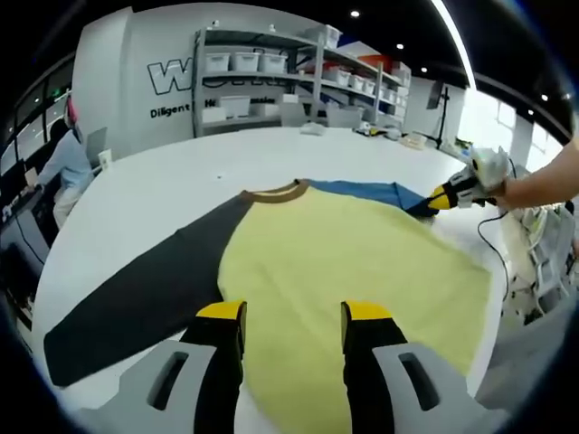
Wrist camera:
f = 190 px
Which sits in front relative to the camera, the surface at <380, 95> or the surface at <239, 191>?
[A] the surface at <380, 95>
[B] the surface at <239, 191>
[B] the surface at <239, 191>
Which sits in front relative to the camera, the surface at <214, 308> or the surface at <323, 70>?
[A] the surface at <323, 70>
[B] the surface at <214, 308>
[B] the surface at <214, 308>
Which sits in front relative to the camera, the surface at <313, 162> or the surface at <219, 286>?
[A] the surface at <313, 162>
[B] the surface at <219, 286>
[B] the surface at <219, 286>
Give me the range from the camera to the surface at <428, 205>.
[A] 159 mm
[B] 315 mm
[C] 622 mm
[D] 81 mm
[B] 315 mm
